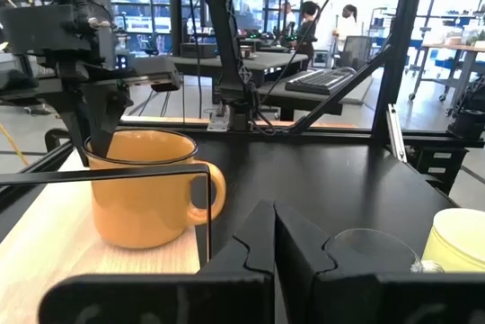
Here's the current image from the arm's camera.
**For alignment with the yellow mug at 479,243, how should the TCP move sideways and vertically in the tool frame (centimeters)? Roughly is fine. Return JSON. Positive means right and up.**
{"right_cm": 20, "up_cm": -10}

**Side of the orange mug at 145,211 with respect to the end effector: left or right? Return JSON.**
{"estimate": "left"}

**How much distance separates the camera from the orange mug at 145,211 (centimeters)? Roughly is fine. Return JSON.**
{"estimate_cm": 28}

